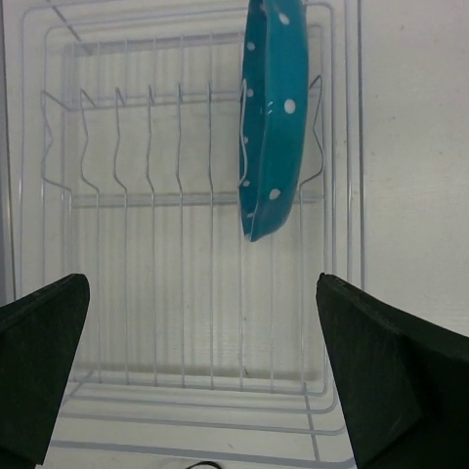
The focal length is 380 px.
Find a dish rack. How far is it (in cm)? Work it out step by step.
Location: (200, 363)
Endpoints: (12, 234), (361, 234)
Apparent span = 361 - 12 = 349 px
True span ~ 38.2 cm
Depth = focal length * true span / apparent span = 380 * 38.2 / 349 = 41.6 cm
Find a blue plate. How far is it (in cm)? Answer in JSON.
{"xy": [275, 82], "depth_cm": 20.0}
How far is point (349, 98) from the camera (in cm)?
38.0
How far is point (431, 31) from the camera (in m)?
0.367
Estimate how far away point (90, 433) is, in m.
0.420
